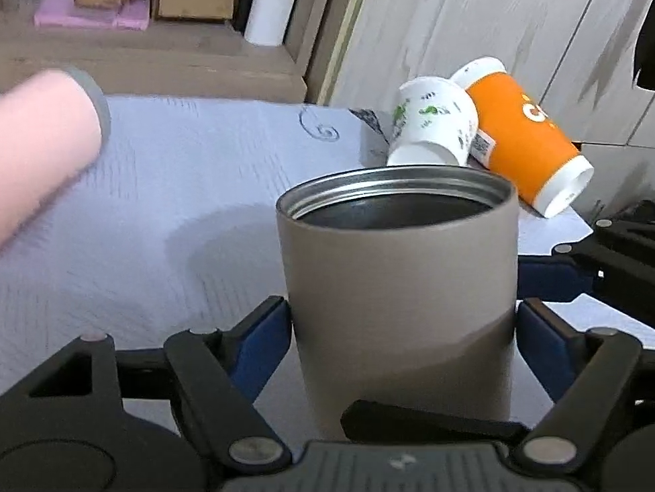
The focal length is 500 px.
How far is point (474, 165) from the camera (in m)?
0.442
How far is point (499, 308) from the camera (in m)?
0.126
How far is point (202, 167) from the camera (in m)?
0.302
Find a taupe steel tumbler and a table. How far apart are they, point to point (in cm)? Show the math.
Taupe steel tumbler: at (399, 284), depth ~ 11.3 cm
Table: at (158, 203), depth ~ 26.2 cm
Difference across the image ~ 13.8 cm
Depth difference = 26.2 - 11.3 = 14.9 cm
Straight-line distance = sqrt(difference across the image**2 + depth difference**2) = sqrt(13.8**2 + 14.9**2) = 20.3 cm
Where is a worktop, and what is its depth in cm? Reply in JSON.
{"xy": [58, 310], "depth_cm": 18.2}
